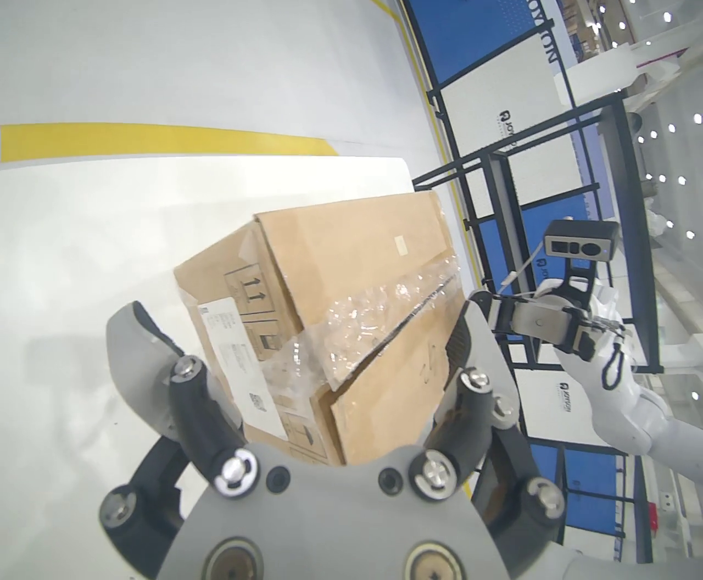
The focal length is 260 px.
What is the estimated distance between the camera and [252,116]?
1108 millimetres

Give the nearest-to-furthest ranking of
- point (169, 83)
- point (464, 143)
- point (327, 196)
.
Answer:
1. point (327, 196)
2. point (169, 83)
3. point (464, 143)

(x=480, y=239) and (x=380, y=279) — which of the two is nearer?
(x=380, y=279)

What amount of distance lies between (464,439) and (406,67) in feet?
10.648

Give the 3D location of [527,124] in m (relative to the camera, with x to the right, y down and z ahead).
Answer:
(1.736, -1.538, 2.259)

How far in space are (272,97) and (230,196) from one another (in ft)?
3.953

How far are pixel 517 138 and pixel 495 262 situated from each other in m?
2.407

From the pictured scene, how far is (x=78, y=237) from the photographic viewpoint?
21.3 centimetres

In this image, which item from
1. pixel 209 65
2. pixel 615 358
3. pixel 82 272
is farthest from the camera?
pixel 209 65

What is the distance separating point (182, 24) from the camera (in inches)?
36.55

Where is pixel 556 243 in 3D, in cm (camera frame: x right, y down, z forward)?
(25.0, -5.9, 28.8)

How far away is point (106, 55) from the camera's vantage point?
2.446ft

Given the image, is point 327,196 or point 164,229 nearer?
point 164,229

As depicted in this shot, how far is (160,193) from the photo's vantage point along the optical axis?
0.869 feet

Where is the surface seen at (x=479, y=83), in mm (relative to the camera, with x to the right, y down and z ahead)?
(1367, -2014, 2382)

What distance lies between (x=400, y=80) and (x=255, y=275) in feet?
9.406

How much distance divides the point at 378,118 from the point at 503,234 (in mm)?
1517

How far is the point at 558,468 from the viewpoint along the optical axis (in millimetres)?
1246

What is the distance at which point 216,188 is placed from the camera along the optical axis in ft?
1.016

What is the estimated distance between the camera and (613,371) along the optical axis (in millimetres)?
292

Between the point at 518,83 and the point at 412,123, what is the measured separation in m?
1.007

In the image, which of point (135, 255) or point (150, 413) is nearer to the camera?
point (150, 413)

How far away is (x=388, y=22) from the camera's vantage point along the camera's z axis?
7.465ft
